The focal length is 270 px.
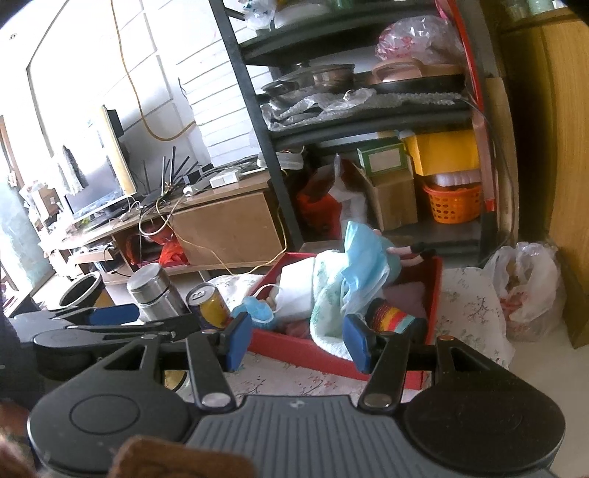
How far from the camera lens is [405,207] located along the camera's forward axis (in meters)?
0.766

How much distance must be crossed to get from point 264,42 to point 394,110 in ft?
1.127

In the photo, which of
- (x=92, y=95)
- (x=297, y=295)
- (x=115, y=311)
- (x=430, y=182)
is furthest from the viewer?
(x=92, y=95)

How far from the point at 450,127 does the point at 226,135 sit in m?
0.814

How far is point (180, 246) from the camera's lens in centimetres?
101.4

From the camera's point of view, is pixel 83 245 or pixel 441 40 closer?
pixel 441 40

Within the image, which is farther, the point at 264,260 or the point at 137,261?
the point at 137,261

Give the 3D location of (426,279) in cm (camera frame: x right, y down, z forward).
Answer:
(19.0, 3.7, 37.1)

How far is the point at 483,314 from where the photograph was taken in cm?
32.4

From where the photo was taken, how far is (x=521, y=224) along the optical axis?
64.9 centimetres

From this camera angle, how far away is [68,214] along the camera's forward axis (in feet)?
4.562

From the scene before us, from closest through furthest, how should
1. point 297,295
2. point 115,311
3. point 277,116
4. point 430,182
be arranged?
point 115,311 → point 297,295 → point 277,116 → point 430,182

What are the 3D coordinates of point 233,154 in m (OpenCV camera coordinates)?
(-0.258, -0.405, 1.048)

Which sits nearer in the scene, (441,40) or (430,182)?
(441,40)

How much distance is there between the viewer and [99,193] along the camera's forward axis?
1.244 m

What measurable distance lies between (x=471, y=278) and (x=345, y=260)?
23.5 centimetres

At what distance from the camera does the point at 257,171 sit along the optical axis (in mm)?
833

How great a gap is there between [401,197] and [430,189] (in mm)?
93

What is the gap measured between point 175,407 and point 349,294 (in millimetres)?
284

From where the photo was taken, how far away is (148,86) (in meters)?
0.978

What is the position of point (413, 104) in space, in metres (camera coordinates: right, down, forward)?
(0.258, -0.332, 0.504)

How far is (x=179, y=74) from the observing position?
34.41 inches

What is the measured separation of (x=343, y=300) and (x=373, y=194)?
1.699ft
